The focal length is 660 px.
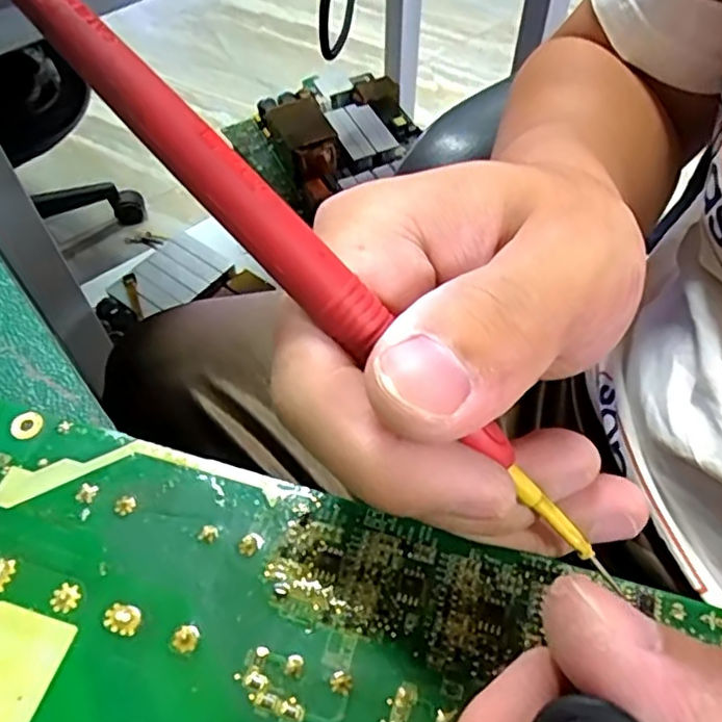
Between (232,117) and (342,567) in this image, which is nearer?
(342,567)

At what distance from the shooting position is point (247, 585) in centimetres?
14.2

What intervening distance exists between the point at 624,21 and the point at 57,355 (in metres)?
0.28

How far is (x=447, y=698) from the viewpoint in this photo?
0.13 meters

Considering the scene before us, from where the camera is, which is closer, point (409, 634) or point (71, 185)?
point (409, 634)

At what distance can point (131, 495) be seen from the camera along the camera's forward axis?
15.4 centimetres

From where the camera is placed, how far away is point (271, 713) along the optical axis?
0.421ft

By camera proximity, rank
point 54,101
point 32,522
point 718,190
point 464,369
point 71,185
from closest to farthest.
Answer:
1. point 464,369
2. point 32,522
3. point 718,190
4. point 54,101
5. point 71,185

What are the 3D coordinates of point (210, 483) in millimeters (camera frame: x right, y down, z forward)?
(-35, 29, 156)

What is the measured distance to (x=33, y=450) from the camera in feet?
0.53

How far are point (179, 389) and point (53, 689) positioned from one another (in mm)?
345

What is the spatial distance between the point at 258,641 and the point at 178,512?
0.04 m

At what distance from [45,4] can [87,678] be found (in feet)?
0.40

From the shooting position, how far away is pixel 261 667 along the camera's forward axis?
5.23 inches

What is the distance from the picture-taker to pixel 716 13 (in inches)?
10.62

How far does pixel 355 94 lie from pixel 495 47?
0.77 meters

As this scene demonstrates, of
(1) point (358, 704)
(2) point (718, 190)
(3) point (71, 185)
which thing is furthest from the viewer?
(3) point (71, 185)

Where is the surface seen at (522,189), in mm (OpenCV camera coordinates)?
(35, -37, 141)

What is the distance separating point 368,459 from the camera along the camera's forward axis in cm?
11.4

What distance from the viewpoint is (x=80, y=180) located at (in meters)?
1.21

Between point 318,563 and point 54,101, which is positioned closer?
point 318,563

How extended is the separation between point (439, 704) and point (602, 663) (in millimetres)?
56

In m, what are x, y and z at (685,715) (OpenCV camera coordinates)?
(0.039, 0.043, 0.080)
